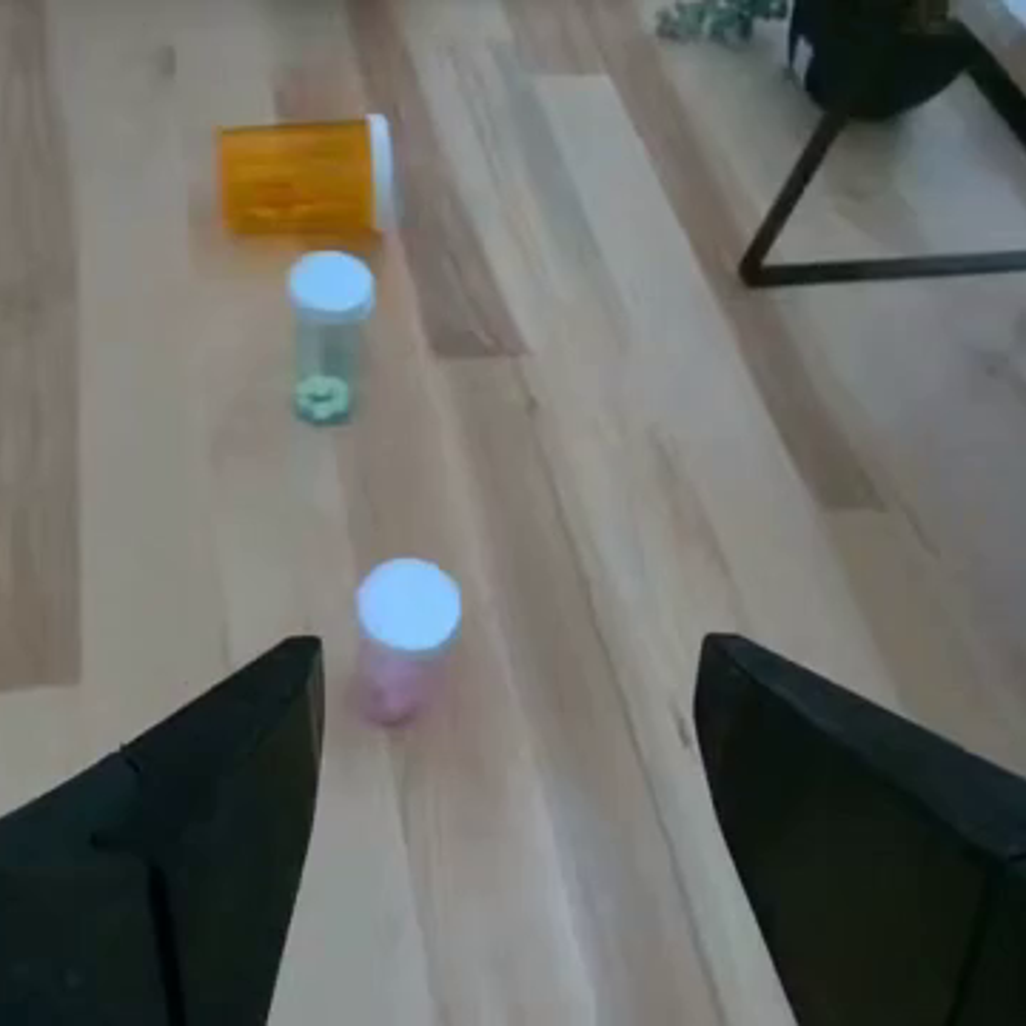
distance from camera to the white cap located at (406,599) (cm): 23.7
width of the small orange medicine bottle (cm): 4.2
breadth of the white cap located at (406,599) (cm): 2.6
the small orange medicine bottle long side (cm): 6.7
